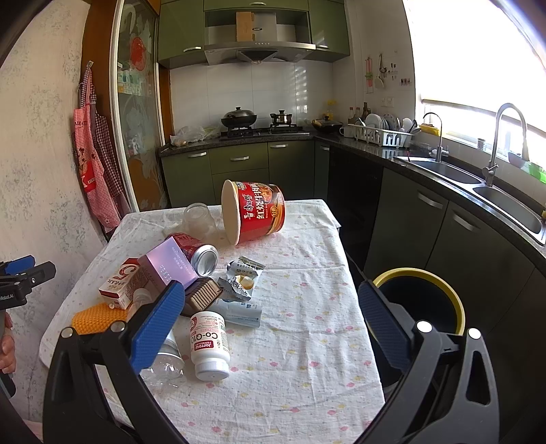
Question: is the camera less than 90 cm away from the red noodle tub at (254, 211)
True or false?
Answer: True

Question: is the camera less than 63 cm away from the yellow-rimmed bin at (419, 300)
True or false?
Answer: True

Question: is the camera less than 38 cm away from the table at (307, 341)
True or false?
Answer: True

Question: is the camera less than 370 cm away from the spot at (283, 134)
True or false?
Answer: True

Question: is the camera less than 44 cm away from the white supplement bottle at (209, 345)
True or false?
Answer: True

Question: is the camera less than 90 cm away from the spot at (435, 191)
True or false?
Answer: True

